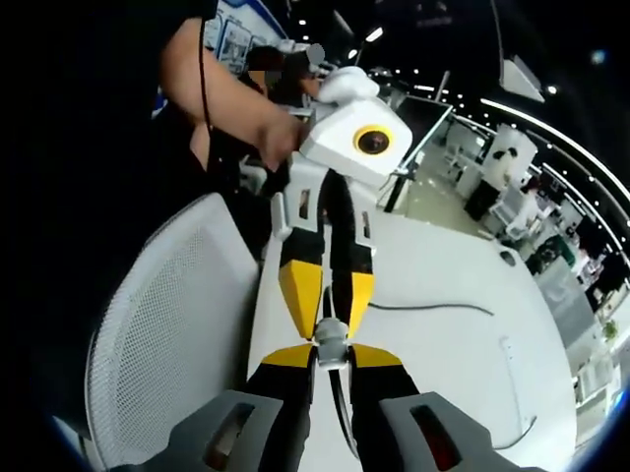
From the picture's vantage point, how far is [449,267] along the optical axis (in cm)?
51.0

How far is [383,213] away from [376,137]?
20.24 inches

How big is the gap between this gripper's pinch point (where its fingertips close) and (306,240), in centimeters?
6.6

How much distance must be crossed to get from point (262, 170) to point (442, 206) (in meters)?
2.815

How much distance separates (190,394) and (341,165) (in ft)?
1.007

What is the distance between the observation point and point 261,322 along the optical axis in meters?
0.297

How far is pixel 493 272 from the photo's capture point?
22.07 inches

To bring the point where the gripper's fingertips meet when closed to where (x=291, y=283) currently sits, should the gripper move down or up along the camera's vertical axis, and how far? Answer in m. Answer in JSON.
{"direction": "up", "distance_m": 0.039}

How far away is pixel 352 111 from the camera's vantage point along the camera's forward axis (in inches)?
4.45

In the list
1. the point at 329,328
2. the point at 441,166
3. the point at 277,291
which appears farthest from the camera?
the point at 441,166

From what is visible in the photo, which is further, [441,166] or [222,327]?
[441,166]

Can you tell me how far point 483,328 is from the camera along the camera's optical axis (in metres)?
0.374

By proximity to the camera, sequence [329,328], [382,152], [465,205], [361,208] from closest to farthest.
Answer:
[329,328] < [382,152] < [361,208] < [465,205]

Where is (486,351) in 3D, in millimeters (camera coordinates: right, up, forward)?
(376, -249, 325)

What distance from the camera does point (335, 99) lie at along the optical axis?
0.410 feet

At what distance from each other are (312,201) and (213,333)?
9.31 inches

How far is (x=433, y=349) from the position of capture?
0.319 m

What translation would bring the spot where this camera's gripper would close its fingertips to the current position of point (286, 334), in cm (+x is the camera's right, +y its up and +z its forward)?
(-6.1, -7.6, 16.7)

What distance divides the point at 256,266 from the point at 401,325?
0.955 feet

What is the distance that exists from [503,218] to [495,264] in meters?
2.243

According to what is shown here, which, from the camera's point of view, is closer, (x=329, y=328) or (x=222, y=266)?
(x=329, y=328)

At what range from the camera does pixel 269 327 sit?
0.964 ft

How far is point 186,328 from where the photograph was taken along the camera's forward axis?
0.203 m

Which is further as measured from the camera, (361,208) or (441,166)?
(441,166)

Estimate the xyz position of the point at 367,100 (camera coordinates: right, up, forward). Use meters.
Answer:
(0.028, 0.093, 0.109)

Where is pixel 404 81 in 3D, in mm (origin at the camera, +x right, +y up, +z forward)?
(1977, 4074, 3717)

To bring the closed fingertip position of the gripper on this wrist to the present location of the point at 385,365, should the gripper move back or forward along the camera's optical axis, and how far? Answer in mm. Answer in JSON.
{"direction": "back", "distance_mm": 48}
